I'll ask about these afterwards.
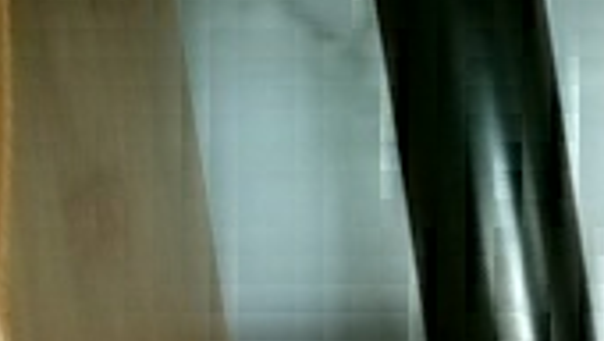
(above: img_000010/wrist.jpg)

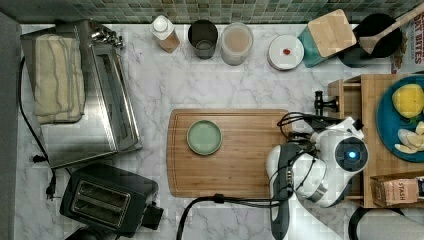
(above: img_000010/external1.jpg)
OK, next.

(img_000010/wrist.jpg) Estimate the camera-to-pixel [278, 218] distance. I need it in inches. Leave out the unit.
8.9
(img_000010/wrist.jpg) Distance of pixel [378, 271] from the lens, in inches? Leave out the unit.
8.9
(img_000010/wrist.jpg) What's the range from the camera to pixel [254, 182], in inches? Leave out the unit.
8.9
